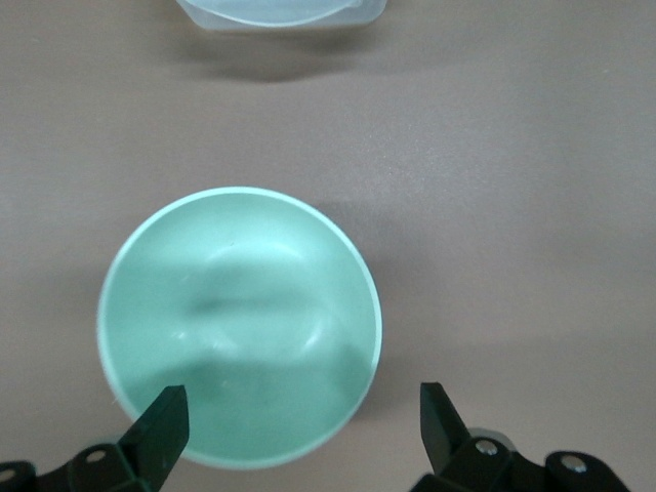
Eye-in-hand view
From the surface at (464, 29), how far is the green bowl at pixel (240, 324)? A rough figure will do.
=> Looks like 0.21 m.
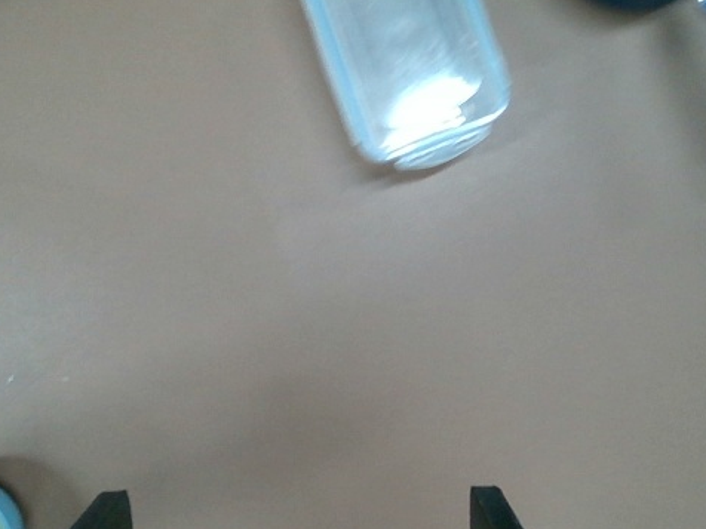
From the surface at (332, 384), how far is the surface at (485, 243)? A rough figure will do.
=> Looks like 0.21 m.
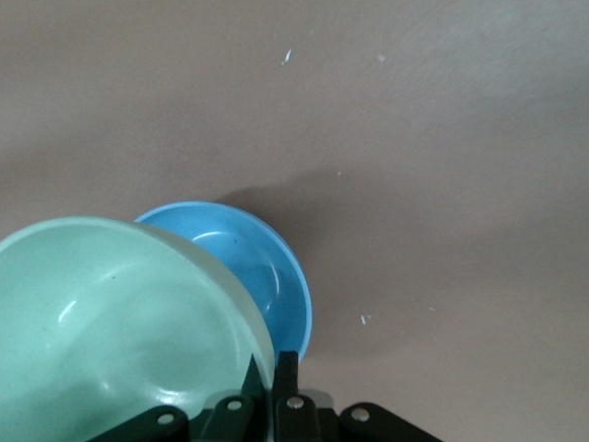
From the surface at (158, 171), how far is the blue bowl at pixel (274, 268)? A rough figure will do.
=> Looks like 0.11 m.
